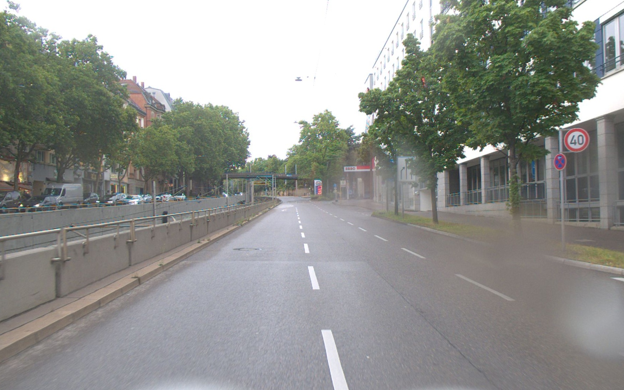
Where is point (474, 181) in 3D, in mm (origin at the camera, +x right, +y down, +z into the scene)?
(14235, -1129, 50005)

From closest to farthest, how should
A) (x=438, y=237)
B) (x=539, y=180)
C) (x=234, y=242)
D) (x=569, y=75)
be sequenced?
(x=569, y=75)
(x=234, y=242)
(x=438, y=237)
(x=539, y=180)

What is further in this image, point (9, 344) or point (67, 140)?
point (67, 140)

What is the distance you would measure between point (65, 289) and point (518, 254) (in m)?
11.9

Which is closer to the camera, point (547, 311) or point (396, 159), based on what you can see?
point (547, 311)

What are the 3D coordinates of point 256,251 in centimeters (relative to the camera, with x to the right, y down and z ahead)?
(-157, 152, 1623)

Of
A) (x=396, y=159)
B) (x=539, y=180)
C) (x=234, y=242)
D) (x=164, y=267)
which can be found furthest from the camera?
(x=396, y=159)

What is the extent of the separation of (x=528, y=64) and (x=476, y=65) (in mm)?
2153

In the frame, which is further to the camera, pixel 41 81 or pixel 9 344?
pixel 41 81

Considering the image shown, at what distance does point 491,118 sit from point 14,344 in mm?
17123

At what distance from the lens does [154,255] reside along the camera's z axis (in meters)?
13.2

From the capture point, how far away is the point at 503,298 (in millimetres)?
8921

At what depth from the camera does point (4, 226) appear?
2477 centimetres

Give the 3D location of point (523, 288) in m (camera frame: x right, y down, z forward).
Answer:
(3.67, 1.55, 9.91)

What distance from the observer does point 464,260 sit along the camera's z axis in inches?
562

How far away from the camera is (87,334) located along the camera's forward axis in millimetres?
6408

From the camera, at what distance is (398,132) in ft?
109

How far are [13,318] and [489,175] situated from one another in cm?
4049

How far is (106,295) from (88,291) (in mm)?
491

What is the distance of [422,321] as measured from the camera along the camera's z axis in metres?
7.19

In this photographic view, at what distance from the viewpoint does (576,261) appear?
13350 millimetres

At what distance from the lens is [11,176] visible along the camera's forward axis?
6659cm

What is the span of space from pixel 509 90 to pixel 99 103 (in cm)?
5290
